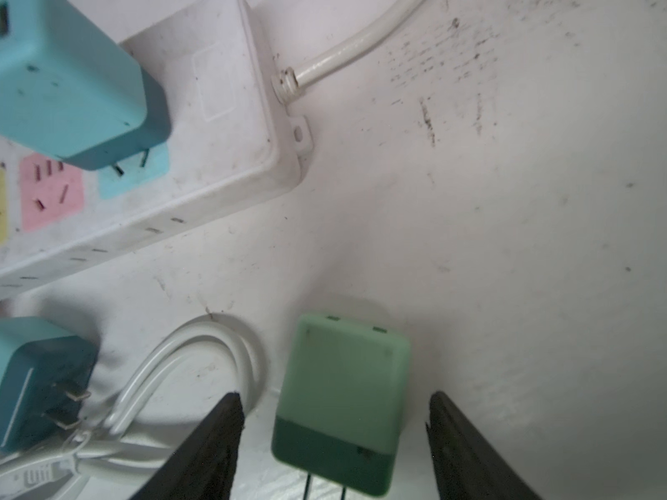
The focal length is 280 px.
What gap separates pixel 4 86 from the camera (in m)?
0.07

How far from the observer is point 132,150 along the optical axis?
0.362 feet

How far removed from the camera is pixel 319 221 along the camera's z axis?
0.415ft

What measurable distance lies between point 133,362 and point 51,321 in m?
0.06

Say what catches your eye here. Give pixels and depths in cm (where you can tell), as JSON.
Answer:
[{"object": "looped white cable", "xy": [179, 360]}, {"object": "power strip", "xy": [196, 181], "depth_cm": 10.7}, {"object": "counter", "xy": [542, 260], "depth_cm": 10.6}, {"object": "green plug", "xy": [343, 376]}]

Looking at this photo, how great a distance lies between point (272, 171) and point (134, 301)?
3.91 inches

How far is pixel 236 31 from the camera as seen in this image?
4.32 inches

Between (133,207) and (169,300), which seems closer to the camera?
(133,207)

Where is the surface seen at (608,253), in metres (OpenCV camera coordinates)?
(0.100, 0.001, 0.102)

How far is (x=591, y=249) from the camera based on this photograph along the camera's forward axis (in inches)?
4.06

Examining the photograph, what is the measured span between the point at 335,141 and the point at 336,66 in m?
0.03

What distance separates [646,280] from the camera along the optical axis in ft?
0.32

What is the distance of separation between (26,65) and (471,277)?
0.490 feet

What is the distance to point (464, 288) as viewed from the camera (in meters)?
0.11

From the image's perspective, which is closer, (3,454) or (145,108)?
(145,108)

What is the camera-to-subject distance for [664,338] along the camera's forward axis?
0.314 feet

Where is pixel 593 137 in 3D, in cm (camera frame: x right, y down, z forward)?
(10.0, -4.1, 10.7)
